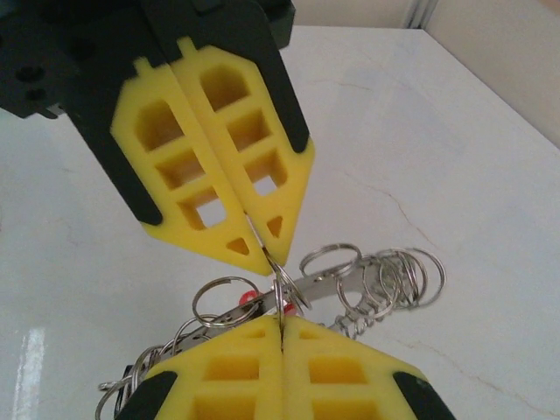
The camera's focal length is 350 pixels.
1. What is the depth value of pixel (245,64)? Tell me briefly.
Roughly 8.4 cm.
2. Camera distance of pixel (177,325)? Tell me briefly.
Close to 24.4 cm.
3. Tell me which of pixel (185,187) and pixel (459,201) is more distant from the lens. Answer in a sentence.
That's pixel (459,201).
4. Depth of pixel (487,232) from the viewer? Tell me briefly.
34.8 cm, roughly.
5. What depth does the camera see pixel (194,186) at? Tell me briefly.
Roughly 8.9 cm.
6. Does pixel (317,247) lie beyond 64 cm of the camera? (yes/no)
No
